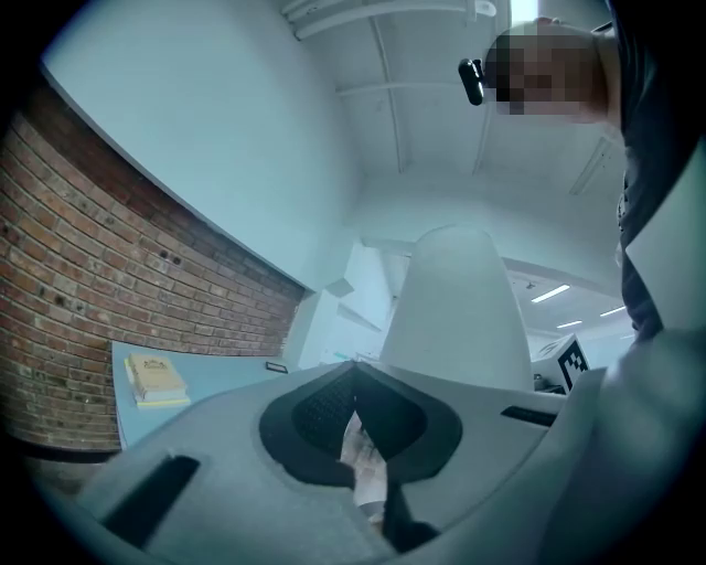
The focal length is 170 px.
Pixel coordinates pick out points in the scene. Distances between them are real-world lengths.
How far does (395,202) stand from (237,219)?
160.8cm

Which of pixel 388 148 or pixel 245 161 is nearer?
pixel 245 161

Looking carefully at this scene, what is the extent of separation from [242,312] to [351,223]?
4.587 ft

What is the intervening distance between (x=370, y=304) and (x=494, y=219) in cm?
255.3

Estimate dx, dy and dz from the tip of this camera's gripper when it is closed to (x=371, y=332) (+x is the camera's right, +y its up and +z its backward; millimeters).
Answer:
(483, -1363, -4260)

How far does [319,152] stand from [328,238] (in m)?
0.768

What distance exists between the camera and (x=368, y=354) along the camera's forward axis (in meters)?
3.607

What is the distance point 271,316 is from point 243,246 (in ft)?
2.077

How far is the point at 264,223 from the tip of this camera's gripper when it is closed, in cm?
101.5

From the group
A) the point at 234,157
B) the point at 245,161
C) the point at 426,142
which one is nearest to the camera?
the point at 234,157

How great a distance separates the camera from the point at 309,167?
43.78 inches

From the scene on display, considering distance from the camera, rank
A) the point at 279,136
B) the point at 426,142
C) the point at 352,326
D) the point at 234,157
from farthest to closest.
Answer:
the point at 352,326
the point at 426,142
the point at 279,136
the point at 234,157

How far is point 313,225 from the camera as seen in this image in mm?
1326

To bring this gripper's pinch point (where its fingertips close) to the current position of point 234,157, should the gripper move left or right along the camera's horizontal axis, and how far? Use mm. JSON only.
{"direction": "left", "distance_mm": 587}

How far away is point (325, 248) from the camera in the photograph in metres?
1.564

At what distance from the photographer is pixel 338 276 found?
1525 millimetres

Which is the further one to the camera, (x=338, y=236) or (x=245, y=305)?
(x=338, y=236)

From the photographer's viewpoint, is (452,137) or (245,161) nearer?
(245,161)

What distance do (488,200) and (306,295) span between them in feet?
7.330

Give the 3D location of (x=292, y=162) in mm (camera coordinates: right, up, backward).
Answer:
(-407, 798, -955)

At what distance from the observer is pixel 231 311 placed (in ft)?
2.943

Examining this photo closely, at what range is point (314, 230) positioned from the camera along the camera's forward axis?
4.439ft

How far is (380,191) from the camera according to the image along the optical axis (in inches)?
74.67

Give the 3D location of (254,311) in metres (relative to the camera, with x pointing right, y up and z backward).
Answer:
(-0.699, -0.222, -1.069)

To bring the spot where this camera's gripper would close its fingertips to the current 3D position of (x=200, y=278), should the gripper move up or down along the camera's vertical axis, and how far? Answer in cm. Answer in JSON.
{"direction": "up", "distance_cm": 6.3}

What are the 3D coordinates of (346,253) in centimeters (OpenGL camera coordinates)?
(-5.9, 26.3, -158.5)

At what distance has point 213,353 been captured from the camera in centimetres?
79.0
